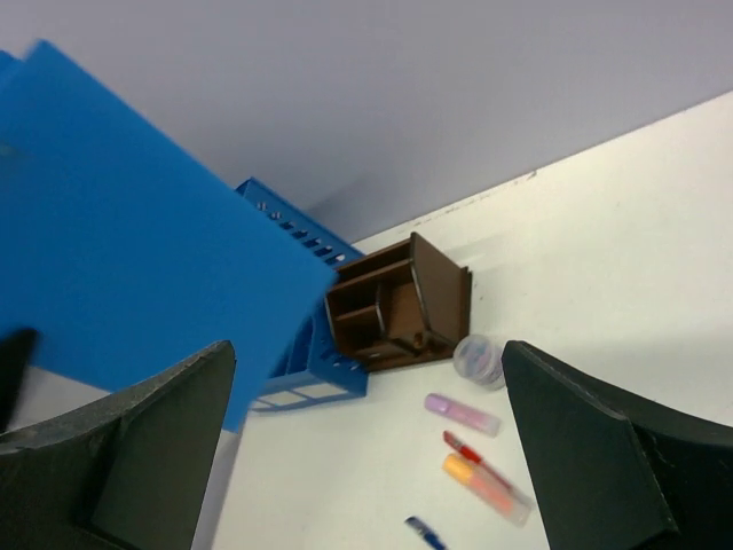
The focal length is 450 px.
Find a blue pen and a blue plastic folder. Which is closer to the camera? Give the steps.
Blue pen: at (418, 527), depth ≈ 56.5 cm
Blue plastic folder: at (139, 262), depth ≈ 35.8 cm
Depths: 35.8 < 56.5
Answer: blue plastic folder
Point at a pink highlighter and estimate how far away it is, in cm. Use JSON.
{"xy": [439, 403], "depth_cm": 61.6}
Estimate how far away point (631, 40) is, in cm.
51.1
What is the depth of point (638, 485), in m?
0.075
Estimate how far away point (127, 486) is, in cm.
8.4
